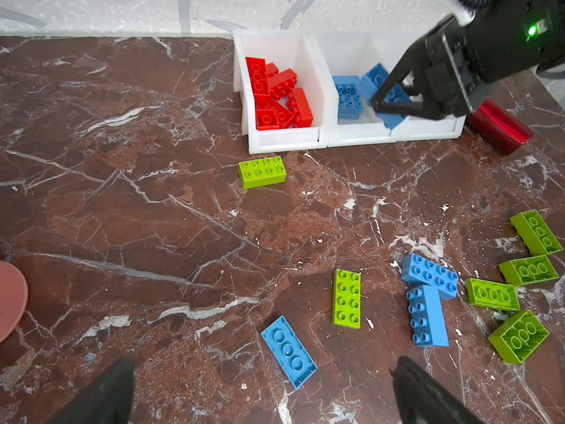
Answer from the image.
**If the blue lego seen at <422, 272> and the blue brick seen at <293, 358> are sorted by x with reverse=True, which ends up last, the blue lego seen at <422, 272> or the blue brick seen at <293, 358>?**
the blue brick

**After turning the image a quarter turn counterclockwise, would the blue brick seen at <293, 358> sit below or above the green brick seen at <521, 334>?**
below

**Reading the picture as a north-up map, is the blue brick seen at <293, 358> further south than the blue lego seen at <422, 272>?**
yes

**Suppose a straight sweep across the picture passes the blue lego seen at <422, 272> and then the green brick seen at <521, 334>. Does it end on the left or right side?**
right

